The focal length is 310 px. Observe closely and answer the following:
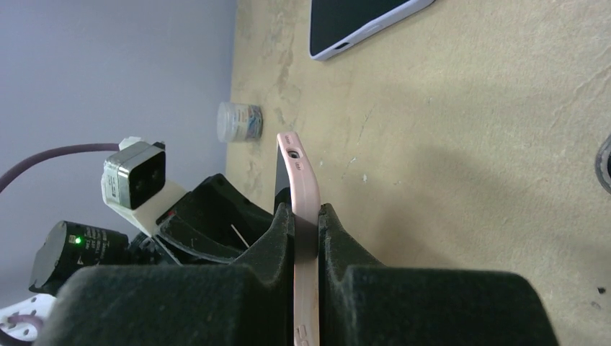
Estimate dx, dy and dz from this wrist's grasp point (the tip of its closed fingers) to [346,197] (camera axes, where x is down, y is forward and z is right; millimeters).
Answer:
(1, 120, 32)

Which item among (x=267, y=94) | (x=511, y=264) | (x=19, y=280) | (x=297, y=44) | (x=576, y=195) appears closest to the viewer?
(x=576, y=195)

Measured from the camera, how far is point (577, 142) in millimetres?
124

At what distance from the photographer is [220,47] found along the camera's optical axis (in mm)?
637

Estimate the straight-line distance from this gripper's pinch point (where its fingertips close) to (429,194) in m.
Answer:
0.085

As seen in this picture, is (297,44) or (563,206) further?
(297,44)

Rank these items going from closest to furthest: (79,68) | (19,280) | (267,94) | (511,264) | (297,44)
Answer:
1. (511,264)
2. (297,44)
3. (267,94)
4. (79,68)
5. (19,280)

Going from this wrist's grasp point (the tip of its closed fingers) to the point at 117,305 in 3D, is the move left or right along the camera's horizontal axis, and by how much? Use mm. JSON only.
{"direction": "left", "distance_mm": 19}

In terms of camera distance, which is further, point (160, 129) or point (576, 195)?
point (160, 129)

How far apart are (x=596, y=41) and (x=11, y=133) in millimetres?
748

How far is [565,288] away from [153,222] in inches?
10.38

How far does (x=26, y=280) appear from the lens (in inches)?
23.55

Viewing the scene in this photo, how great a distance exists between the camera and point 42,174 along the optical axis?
565mm

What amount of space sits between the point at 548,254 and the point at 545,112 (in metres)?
0.061

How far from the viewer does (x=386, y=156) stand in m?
0.225

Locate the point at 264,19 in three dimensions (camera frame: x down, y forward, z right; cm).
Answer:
(-23.1, 45.3, -6.8)

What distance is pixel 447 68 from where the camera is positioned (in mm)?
178

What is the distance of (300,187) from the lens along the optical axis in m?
0.130

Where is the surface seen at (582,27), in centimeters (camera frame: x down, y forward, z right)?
(-6.0, 12.2, 10.7)

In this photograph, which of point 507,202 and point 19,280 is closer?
point 507,202

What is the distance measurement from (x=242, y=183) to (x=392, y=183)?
391 mm

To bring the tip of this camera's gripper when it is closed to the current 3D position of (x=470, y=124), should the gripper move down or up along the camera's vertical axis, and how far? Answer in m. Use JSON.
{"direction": "up", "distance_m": 0.044}

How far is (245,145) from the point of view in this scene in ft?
1.788

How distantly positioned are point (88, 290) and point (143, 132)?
67.0 centimetres

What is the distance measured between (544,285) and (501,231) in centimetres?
2.8

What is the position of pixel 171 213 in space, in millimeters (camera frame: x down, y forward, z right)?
(29, 260, -116)

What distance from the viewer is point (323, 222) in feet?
0.373
